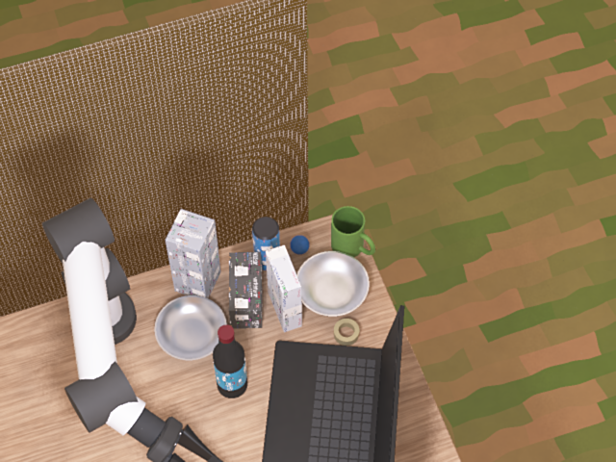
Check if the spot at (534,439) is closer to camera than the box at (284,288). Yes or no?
no
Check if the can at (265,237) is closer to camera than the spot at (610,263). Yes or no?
yes
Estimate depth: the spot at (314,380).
approx. 9.0 feet
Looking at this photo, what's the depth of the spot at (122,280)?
approx. 8.7 feet
